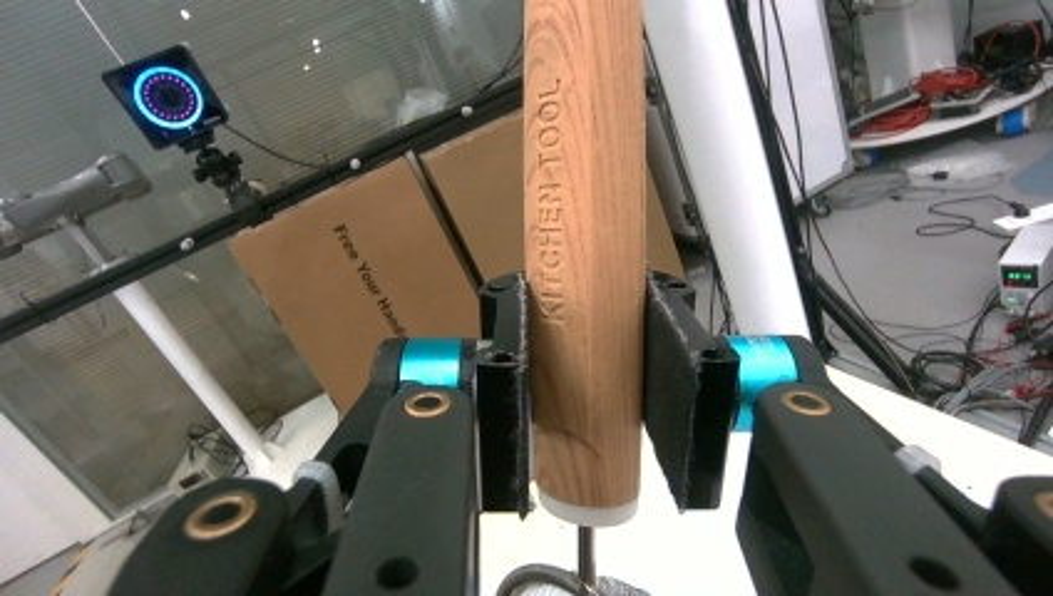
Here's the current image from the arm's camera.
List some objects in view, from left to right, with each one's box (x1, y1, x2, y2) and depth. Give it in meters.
1. ring light camera: [102, 45, 228, 151]; 0.878 m
2. brown cardboard box: [228, 159, 479, 412]; 1.851 m
3. brown cardboard box: [422, 112, 683, 281]; 1.890 m
4. red cable: [857, 102, 929, 137]; 2.408 m
5. red cable: [911, 67, 988, 102]; 2.276 m
6. white power supply: [998, 221, 1053, 315]; 1.302 m

